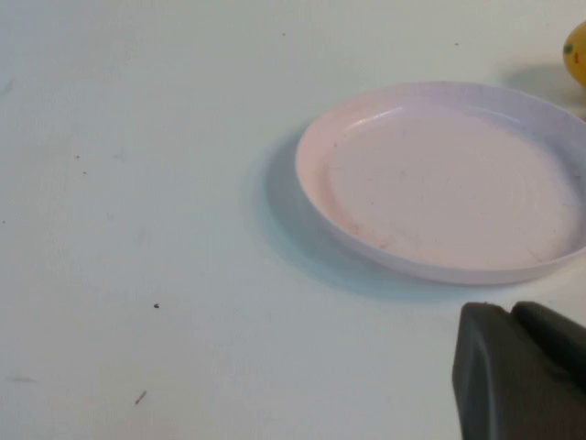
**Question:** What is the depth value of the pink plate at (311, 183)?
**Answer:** Approx. 32.4 cm

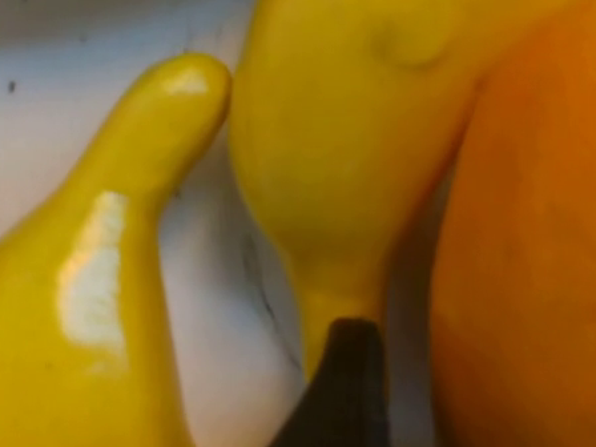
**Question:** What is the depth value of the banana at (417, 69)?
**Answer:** Approx. 9.6 cm

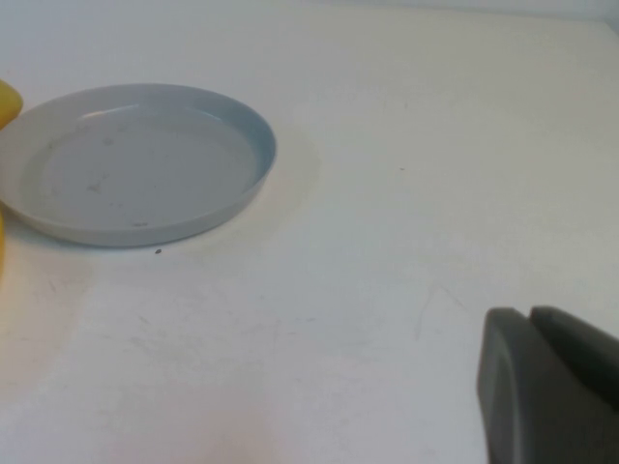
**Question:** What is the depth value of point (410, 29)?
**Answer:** Approx. 68.8 cm

